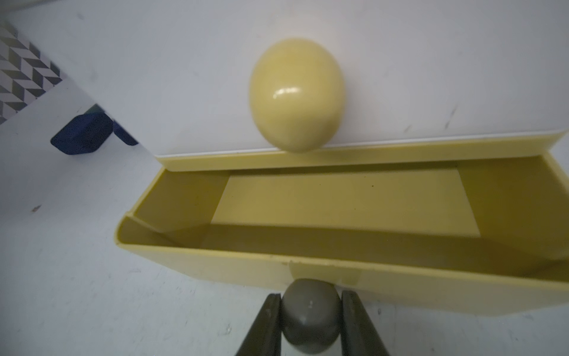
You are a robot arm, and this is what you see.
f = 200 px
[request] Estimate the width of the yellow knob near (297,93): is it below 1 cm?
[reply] no
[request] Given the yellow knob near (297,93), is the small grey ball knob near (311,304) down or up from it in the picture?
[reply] down
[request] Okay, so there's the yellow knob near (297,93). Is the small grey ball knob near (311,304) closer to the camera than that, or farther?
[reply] farther
